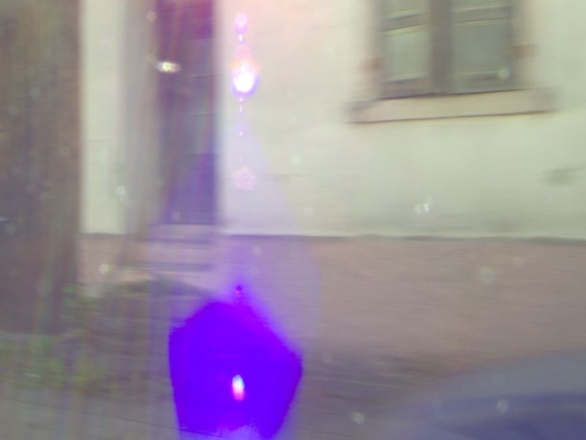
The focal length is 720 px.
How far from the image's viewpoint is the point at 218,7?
5.70 m

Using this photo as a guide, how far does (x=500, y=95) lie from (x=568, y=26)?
57cm

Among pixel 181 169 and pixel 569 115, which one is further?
pixel 181 169

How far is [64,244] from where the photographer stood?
6584mm

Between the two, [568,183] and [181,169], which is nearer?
[568,183]

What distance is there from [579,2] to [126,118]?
3581 millimetres

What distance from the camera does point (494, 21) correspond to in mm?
4806

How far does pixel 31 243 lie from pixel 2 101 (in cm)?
137

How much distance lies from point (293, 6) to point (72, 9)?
7.67 feet

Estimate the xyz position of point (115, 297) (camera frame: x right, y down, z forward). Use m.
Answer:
(-1.42, 0.59, 5.68)

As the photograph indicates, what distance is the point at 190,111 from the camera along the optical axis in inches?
255

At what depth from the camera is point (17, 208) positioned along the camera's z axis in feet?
22.2

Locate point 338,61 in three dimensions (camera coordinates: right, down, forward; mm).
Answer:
(327, -1125, 5312)

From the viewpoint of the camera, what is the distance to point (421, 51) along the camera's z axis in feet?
16.1

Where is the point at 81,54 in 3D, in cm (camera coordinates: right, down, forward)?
(-194, -146, 644)

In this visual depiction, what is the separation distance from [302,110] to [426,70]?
996 mm

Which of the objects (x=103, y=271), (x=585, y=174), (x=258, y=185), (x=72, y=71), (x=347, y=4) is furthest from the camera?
(x=72, y=71)

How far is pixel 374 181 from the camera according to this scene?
5.24m

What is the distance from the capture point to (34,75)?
664 centimetres

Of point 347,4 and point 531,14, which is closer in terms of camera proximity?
point 531,14

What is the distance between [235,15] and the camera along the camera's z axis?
5573 millimetres

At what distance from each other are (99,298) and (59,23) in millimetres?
2498

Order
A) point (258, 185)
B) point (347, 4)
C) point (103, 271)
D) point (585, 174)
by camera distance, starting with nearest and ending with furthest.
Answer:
point (585, 174)
point (347, 4)
point (258, 185)
point (103, 271)
